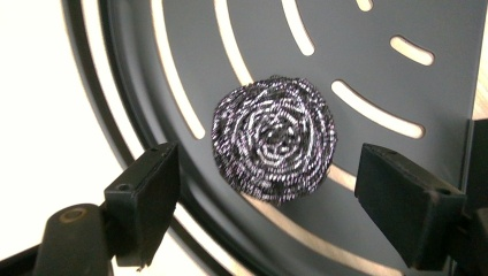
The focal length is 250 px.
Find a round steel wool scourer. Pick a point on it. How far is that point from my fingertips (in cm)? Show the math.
Where the fingertips would meet: at (263, 152), depth ≈ 11.2 cm
Round steel wool scourer: at (275, 136), depth ≈ 10.8 cm
Ahead = object depth - fingertip depth = 10.8 - 11.2 = -0.4 cm
Right of the fingertips ≈ 0.5 cm
Down from the fingertips ≈ -0.7 cm
Straight-line distance = √(ahead² + right² + down²) = √((-0.4)² + 0.5² + (-0.7)²) = 0.9 cm
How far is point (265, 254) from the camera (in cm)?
14.8
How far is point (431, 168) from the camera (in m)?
0.139
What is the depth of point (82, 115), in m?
0.162
